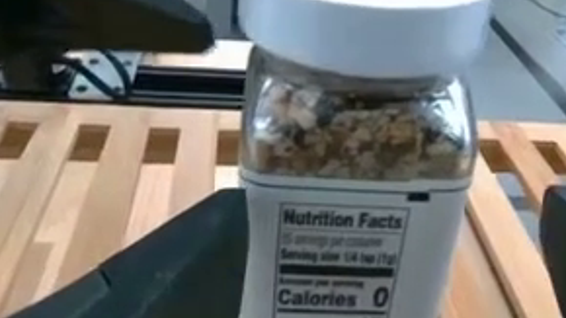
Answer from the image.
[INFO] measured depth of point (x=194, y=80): 61.3 cm
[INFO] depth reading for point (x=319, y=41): 9.5 cm
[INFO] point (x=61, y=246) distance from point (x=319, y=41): 12.8 cm
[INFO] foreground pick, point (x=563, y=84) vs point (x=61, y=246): Point (x=61, y=246)
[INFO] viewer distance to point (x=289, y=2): 9.4 cm
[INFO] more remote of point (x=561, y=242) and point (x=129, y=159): Point (x=129, y=159)
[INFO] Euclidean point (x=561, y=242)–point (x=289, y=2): 5.6 cm
